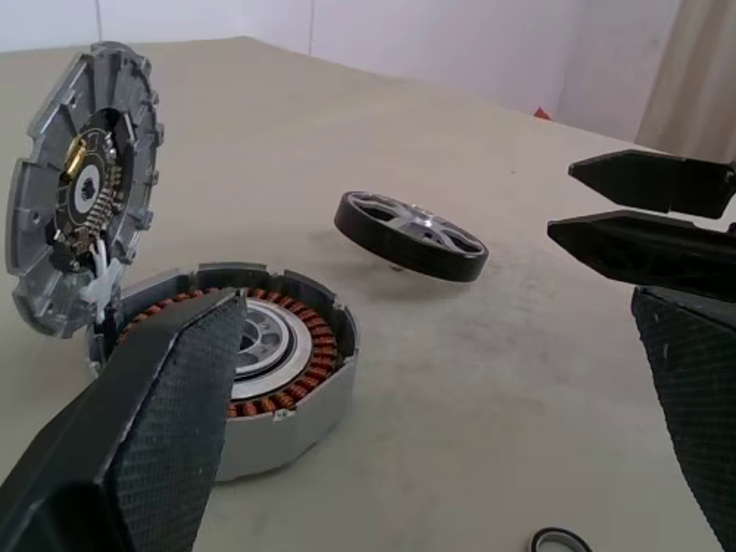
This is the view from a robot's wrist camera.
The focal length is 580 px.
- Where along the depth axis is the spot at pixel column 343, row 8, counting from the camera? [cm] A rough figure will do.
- ~86 centimetres.
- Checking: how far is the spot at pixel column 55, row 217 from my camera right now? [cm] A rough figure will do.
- ~15 centimetres.
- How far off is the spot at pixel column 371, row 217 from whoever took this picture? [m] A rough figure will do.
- ~0.30 metres.
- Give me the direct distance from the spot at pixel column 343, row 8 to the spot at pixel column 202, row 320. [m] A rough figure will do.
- ~0.88 metres.
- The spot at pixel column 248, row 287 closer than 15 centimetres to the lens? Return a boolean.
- False
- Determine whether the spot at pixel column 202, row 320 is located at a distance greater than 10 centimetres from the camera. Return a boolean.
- False
